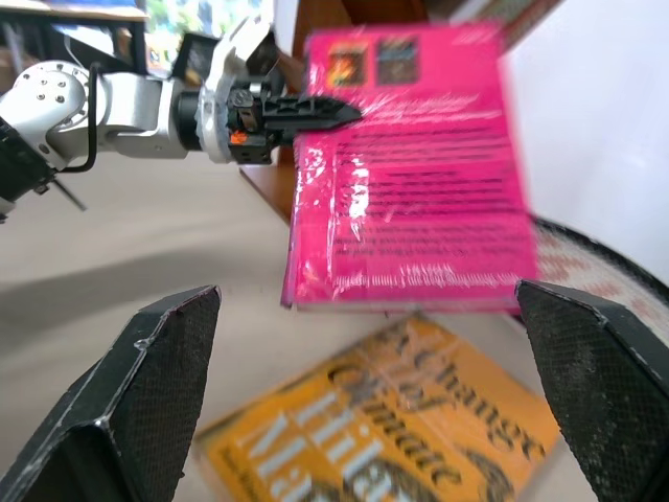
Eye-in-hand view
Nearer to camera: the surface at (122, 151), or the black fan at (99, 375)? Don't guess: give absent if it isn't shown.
absent
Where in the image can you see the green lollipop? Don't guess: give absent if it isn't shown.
absent
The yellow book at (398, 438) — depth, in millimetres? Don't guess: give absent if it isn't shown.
about 281 mm
